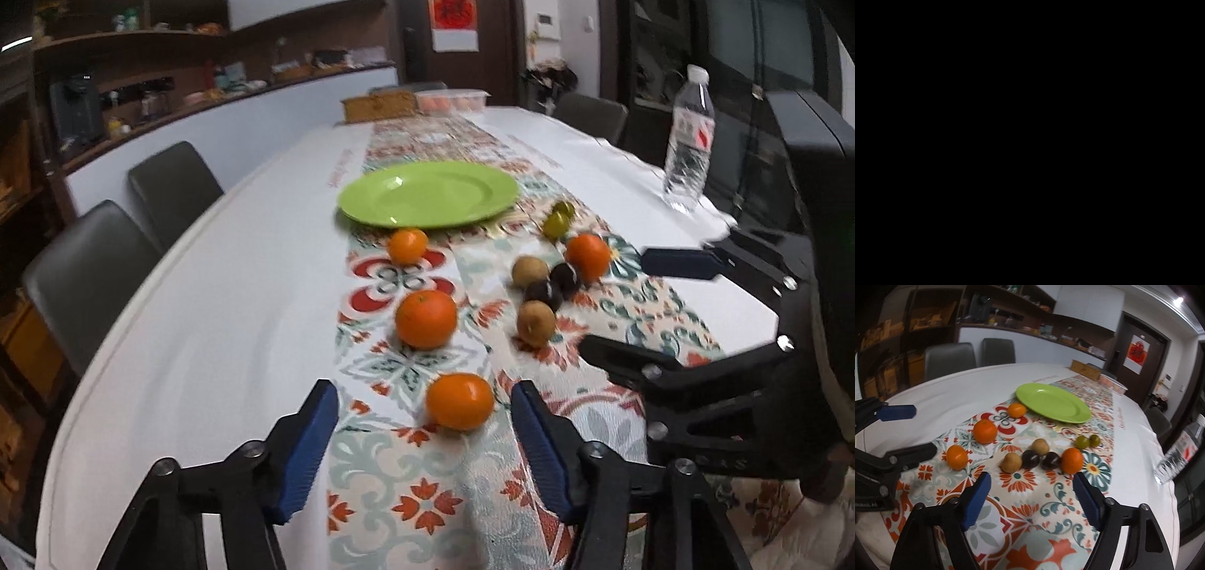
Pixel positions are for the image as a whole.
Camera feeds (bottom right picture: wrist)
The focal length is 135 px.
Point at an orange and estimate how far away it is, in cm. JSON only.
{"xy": [1071, 457], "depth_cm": 18.7}
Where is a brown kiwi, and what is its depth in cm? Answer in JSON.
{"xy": [1010, 463], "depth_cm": 17.1}
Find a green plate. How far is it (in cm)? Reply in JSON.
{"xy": [1053, 402], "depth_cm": 38.1}
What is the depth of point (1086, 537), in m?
0.127
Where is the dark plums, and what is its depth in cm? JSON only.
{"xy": [1030, 459], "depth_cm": 18.7}
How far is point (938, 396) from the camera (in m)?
0.291
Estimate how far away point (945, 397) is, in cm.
29.3
